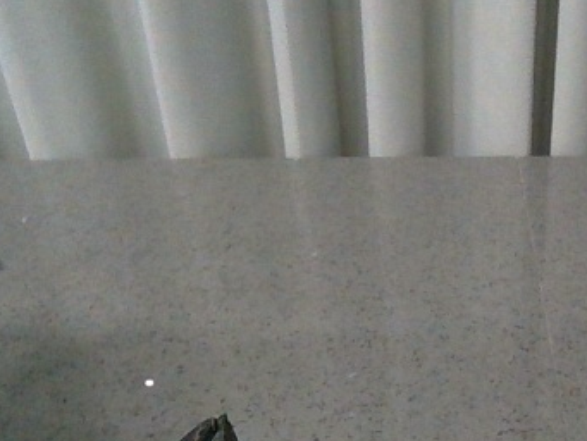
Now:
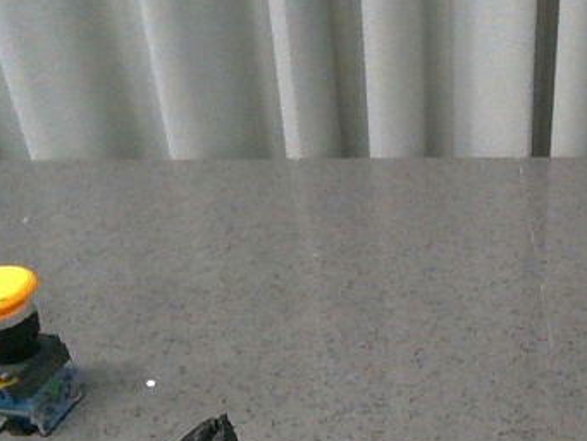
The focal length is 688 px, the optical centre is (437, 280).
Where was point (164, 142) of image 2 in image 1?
[163, 141]
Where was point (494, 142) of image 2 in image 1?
[494, 140]
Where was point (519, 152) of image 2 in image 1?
[518, 151]
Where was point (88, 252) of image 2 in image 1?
[87, 251]
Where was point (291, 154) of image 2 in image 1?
[290, 153]
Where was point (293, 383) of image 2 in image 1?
[292, 382]
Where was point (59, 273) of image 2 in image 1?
[58, 272]
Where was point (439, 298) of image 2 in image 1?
[439, 297]
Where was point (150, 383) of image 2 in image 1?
[149, 382]
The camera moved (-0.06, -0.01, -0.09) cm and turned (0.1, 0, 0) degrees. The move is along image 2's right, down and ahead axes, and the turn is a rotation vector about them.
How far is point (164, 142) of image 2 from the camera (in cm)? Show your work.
Match in image 1: (163, 141)
Lens distortion: small
With the camera's turn undone = (163, 141) rotated by (-0.1, 0, 0) degrees = (163, 142)
Parallax in x = 163 − 164 = -1 px, too small to triangulate
Depth ≈ 70.9 cm
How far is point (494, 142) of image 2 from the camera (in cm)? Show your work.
Match in image 1: (494, 140)
Lens distortion: small
With the camera's turn undone = (494, 140) rotated by (-0.1, 0, 0) degrees = (494, 141)
Parallax in y = 141 − 142 = -1 px, too small to triangulate
Depth ≈ 68.6 cm
